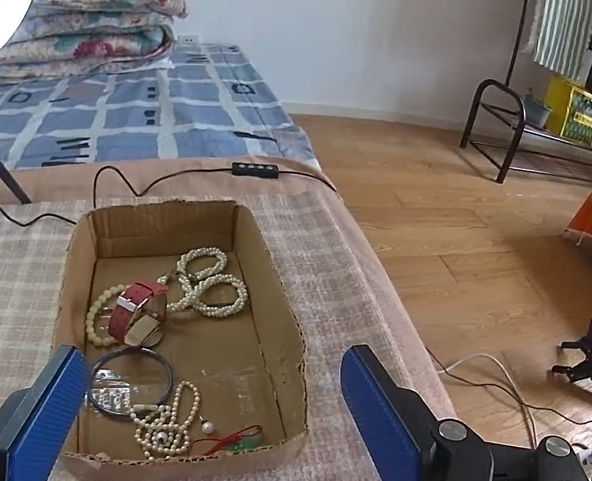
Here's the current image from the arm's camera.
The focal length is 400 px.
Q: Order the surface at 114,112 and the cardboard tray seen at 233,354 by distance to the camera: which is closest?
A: The cardboard tray seen at 233,354.
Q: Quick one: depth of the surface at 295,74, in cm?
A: 162.6 cm.
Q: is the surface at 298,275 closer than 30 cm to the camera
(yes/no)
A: No.
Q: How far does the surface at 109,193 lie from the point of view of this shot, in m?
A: 0.486 m.
